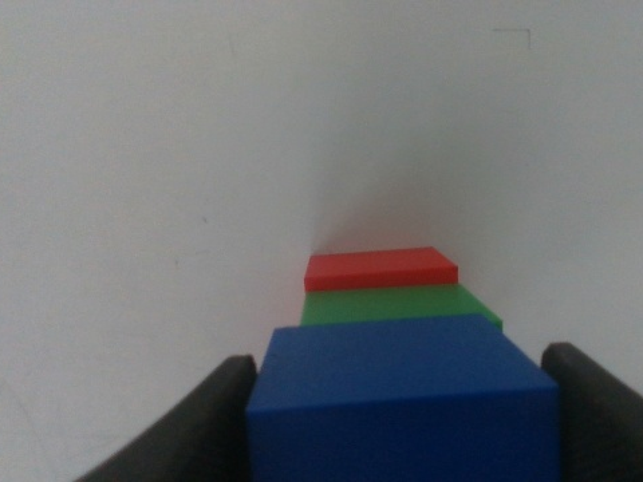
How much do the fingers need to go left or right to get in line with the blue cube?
0.1 inches to the left.
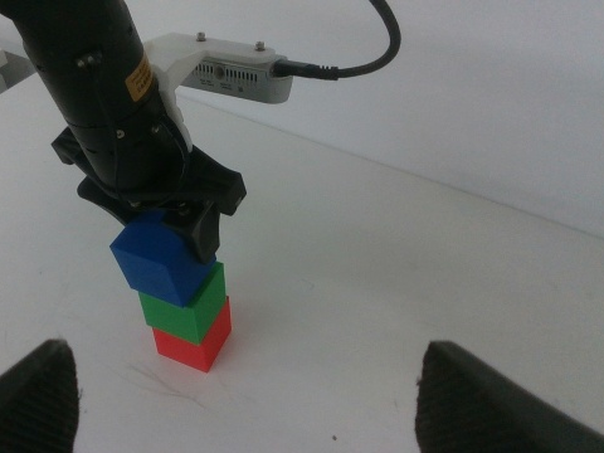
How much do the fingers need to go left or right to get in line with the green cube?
1.3 inches to the left.
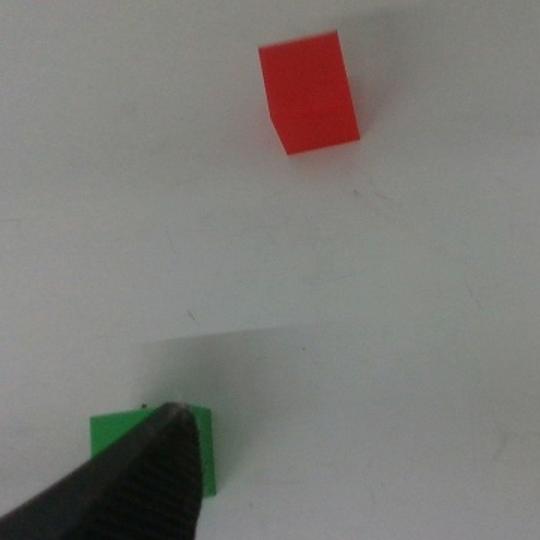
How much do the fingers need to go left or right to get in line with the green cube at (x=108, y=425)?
5.8 inches to the left.
